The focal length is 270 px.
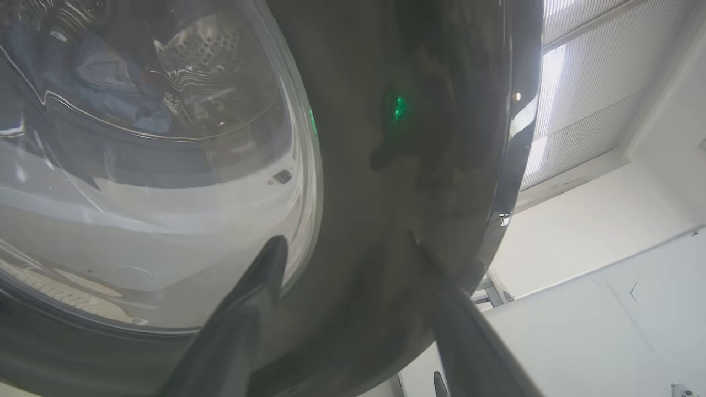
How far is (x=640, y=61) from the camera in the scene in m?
0.638

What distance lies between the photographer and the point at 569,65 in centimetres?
64.4

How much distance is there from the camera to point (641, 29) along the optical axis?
0.565m

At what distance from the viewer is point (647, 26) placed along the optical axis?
22.04 inches

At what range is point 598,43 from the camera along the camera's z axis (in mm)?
596
